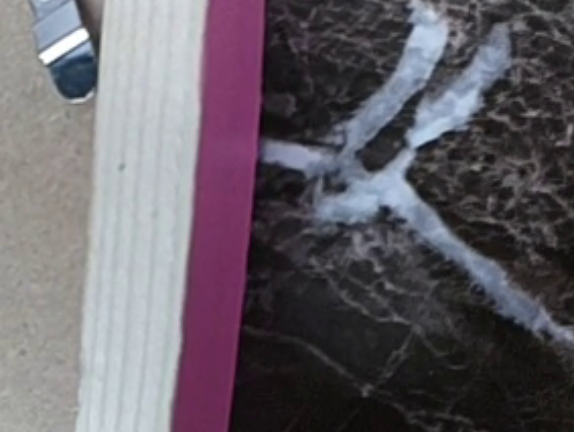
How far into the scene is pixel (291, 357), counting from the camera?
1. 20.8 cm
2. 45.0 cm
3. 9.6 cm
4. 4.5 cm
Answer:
3. 9.6 cm
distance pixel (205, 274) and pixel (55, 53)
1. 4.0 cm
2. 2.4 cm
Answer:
1. 4.0 cm
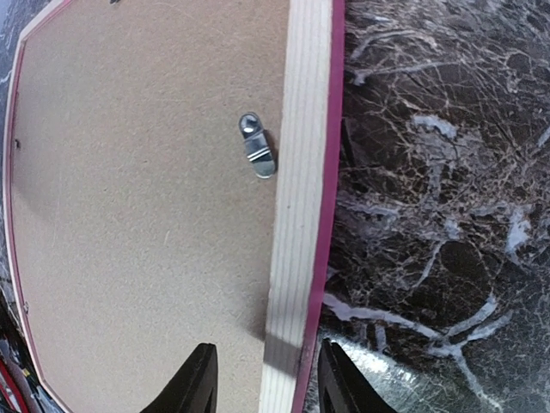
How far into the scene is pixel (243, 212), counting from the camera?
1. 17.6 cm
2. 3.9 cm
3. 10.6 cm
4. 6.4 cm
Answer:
3. 10.6 cm
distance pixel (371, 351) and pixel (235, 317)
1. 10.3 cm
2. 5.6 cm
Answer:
2. 5.6 cm
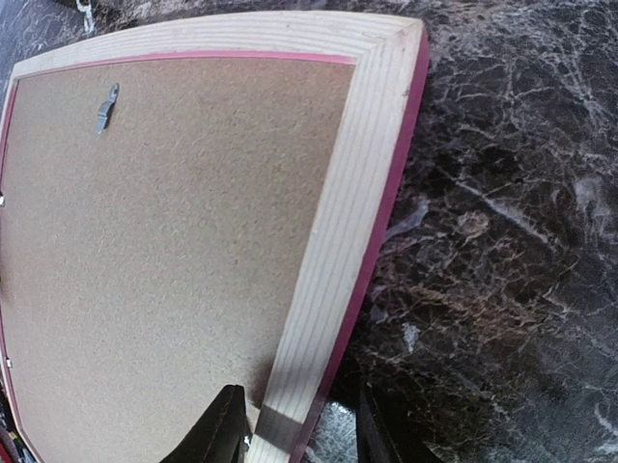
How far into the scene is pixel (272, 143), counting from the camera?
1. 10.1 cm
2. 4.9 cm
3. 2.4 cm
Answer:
1. 10.1 cm
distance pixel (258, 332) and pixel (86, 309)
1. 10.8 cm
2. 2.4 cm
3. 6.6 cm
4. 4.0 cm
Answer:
1. 10.8 cm
